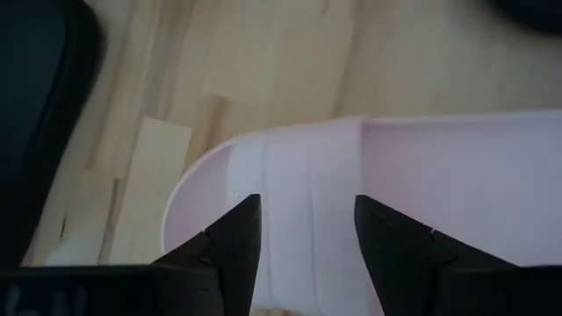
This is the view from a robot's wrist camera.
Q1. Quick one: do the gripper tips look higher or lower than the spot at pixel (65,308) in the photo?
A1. Higher

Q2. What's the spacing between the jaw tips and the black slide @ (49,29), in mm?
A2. About 221mm

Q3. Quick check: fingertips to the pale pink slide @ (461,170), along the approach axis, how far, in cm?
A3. About 6.0cm

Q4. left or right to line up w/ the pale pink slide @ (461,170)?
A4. Right

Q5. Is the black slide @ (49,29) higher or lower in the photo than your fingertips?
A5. Higher

